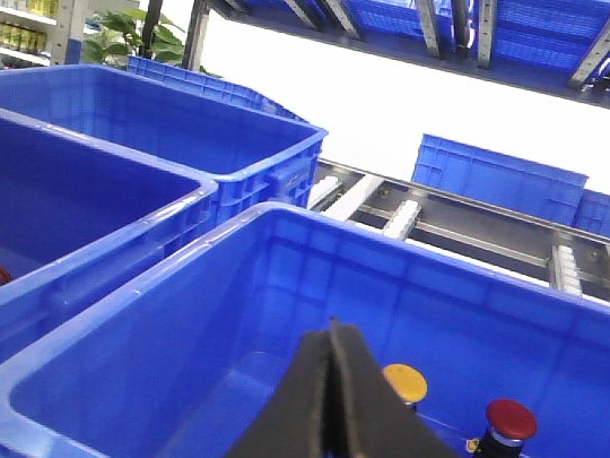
Input: How far back from the lens is the point at [209, 209]? Tell me briefly.
Output: The point at [209, 209] sits about 50.3 cm away.
Input: Work out which of the point at [31, 304] and the point at [398, 271] is closer to the camera. Tell me briefly.
Output: It's the point at [31, 304].
Input: depth from camera for the point at [533, 265]
Tell me briefly.
Output: Somewhere near 98.6 cm.
Input: what depth is the point at [315, 285] at
Tell me briefly.
Output: The point at [315, 285] sits about 49.6 cm away.
Input: need distance the point at [31, 304] to the point at [533, 265]
Tell me briefly.
Output: 87.0 cm or so.
Input: Estimate the real-world distance between the point at [209, 209] and the point at [315, 285]. Tell me briefly.
Output: roughly 11.8 cm
Input: How far from the camera would you say the point at [236, 259] is? Tell me briefly.
Output: Roughly 44.5 cm.
